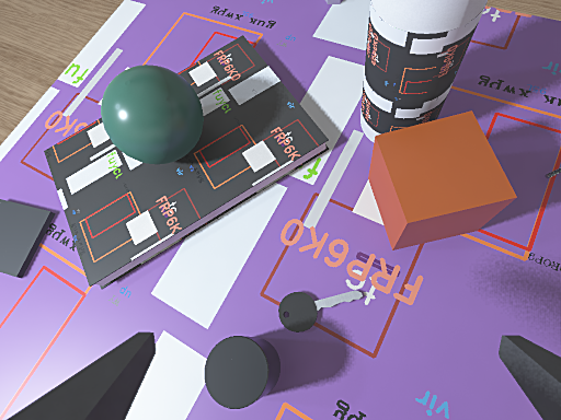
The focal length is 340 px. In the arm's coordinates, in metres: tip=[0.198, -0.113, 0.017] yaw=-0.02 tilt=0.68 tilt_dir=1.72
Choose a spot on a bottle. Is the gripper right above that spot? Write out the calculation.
Bottle: pixel (413, 59)
Going straight down, the gripper lands at: (332, 344)
Error right in the image ≈ 0.048 m
Error up in the image ≈ 0.134 m
Image right, in the arm's axes = (cos(yaw), sin(yaw)) = (cos(-0.02), sin(-0.02)) = (1.000, -0.020)
Image up, in the arm's axes = (-sin(yaw), cos(yaw)) = (0.020, 1.000)
Move = error right · image right + error up · image up = 0.048 · (1.000, -0.020) + 0.134 · (0.020, 1.000) = (0.051, 0.133) m
Goal = tip + move = (0.198, -0.113) + (0.051, 0.133) = (0.249, 0.020) m
Length of the move = √(0.051² + 0.133²) = 0.142 m
Lined up (within 0.02 m)? 0.142 ≥ 0.02, so no
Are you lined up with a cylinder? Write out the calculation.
Cylinder: pixel (241, 371)
Going straight down, the gripper lands at: (332, 344)
Error right in the image ≈ -0.047 m
Error up in the image ≈ -0.014 m
Image right, in the arm's axes = (cos(yaw), sin(yaw)) = (cos(-0.02), sin(-0.02)) = (1.000, -0.020)
Image up, in the arm's axes = (-sin(yaw), cos(yaw)) = (0.020, 1.000)
Move = error right · image right + error up · image up = -0.047 · (1.000, -0.020) + (-0.014) · (0.020, 1.000) = (-0.047, -0.013) m
Goal = tip + move = (0.198, -0.113) + (-0.047, -0.013) = (0.151, -0.126) m
Length of the move = √((-0.047)² + (-0.013)²) = 0.049 m
Lined up (within 0.02 m)? 0.049 ≥ 0.02, so no
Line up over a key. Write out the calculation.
Key: pixel (308, 308)
Going straight down, the gripper lands at: (332, 344)
Error right in the image ≈ -0.014 m
Error up in the image ≈ 0.021 m
Image right, in the arm's axes = (cos(yaw), sin(yaw)) = (cos(-0.02), sin(-0.02)) = (1.000, -0.020)
Image up, in the arm's axes = (-sin(yaw), cos(yaw)) = (0.020, 1.000)
Move = error right · image right + error up · image up = -0.014 · (1.000, -0.020) + 0.021 · (0.020, 1.000) = (-0.014, 0.021) m
Goal = tip + move = (0.198, -0.113) + (-0.014, 0.021) = (0.184, -0.092) m
Length of the move = √((-0.014)² + 0.021²) = 0.025 m
Lined up before the move (within 0.02 m)? 0.025 ≥ 0.02, so no
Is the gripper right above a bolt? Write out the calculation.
Bolt: pixel (553, 173)
Going straight down, the gripper lands at: (332, 344)
Error right in the image ≈ 0.148 m
Error up in the image ≈ 0.105 m
Image right, in the arm's axes = (cos(yaw), sin(yaw)) = (cos(-0.02), sin(-0.02)) = (1.000, -0.020)
Image up, in the arm's axes = (-sin(yaw), cos(yaw)) = (0.020, 1.000)
Move = error right · image right + error up · image up = 0.148 · (1.000, -0.020) + 0.105 · (0.020, 1.000) = (0.150, 0.102) m
Goal = tip + move = (0.198, -0.113) + (0.150, 0.102) = (0.348, -0.011) m
Length of the move = √(0.150² + 0.102²) = 0.181 m
Lined up (within 0.02 m)? 0.181 ≥ 0.02, so no
